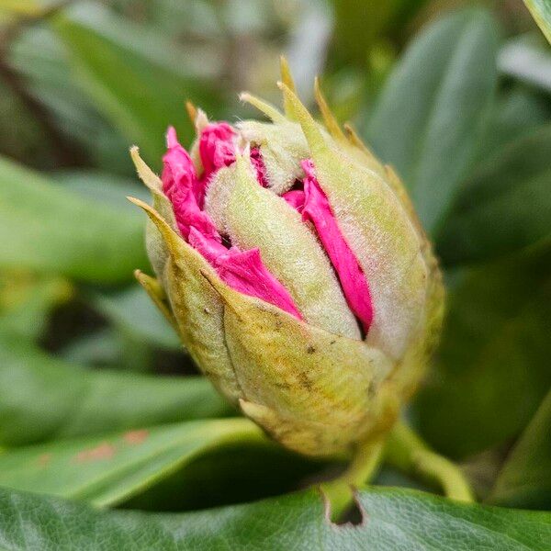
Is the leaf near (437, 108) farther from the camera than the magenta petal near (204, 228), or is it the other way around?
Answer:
leaf
